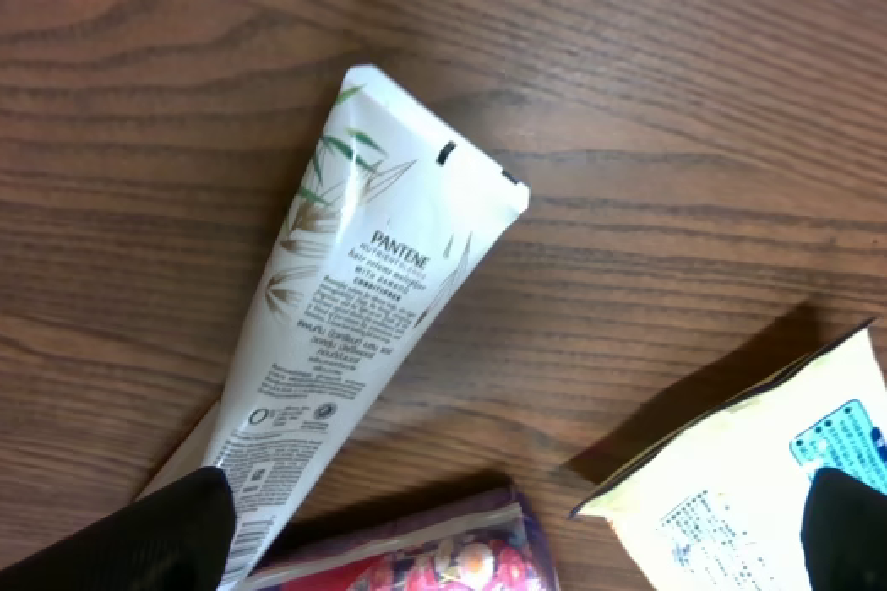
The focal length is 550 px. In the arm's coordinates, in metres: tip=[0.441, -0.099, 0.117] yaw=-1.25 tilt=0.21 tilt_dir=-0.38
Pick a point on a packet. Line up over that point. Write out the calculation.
Packet: at (701, 504)
Going straight down, the gripper lands at: (462, 300)
Error right in the image ~ 0.092 m
Error up in the image ~ -0.077 m
Image right, in the arm's axes = (cos(yaw), sin(yaw)) = (cos(-1.25), sin(-1.25)) = (0.315, -0.949)
Image up, in the arm's axes = (-sin(yaw), cos(yaw)) = (0.949, 0.315)
Move = error right * image right + error up * image up = 0.092 * (0.315, -0.949) + (-0.077) * (0.949, 0.315) = (-0.044, -0.112) m
Goal = tip + move = (0.441, -0.099) + (-0.044, -0.112) = (0.397, -0.211) m
Length of the move = sqrt((-0.044)**2 + (-0.112)**2) = 0.120 m
Lined up already (within 0.02 m)? 0.120 >= 0.02, so no
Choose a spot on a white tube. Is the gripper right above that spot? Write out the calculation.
White tube: at (406, 205)
Going straight down, the gripper lands at: (462, 300)
Error right in the image ~ -0.018 m
Error up in the image ~ 0.040 m
Image right, in the arm's axes = (cos(yaw), sin(yaw)) = (cos(-1.25), sin(-1.25)) = (0.315, -0.949)
Image up, in the arm's axes = (-sin(yaw), cos(yaw)) = (0.949, 0.315)
Move = error right * image right + error up * image up = -0.018 * (0.315, -0.949) + 0.040 * (0.949, 0.315) = (0.032, 0.030) m
Goal = tip + move = (0.441, -0.099) + (0.032, 0.030) = (0.473, -0.069) m
Length of the move = sqrt(0.032**2 + 0.030**2) = 0.044 m
Lined up (within 0.02 m)? 0.044 >= 0.02, so no
